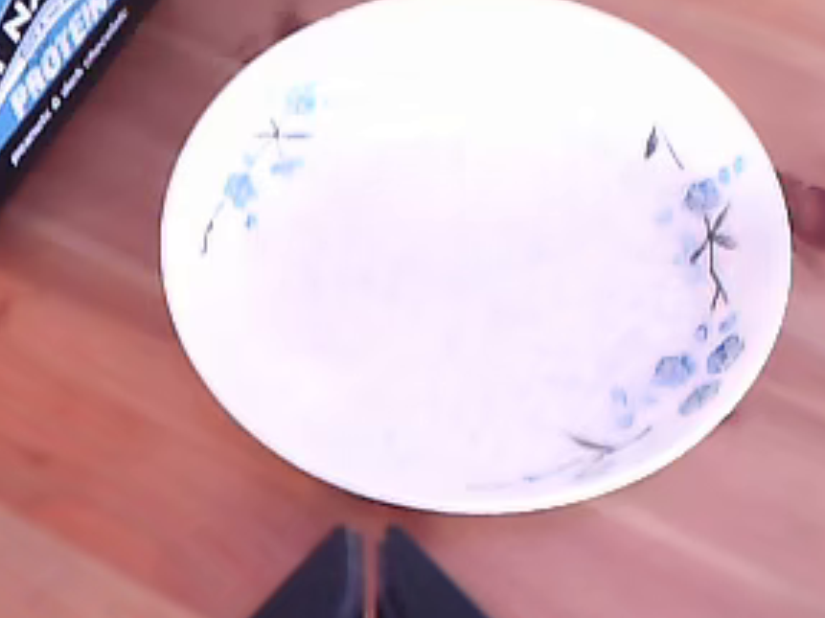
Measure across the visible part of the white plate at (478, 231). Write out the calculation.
Real size ≈ 19.1 cm
Edge pixels: (162, 251), (789, 251)
Size in the image = 789 - 162 = 627 px
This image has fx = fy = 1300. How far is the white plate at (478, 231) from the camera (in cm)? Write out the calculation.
Distance = focal length · real size / size in the image = 1300 · 19.1 / 627 = 39.6 cm
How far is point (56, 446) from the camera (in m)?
0.410
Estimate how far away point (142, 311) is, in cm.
43.3
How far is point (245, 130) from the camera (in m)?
0.436
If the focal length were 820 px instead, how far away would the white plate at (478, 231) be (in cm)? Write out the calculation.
Distance = focal length · real size / size in the image = 820 · 19.1 / 627 = 25.0 cm
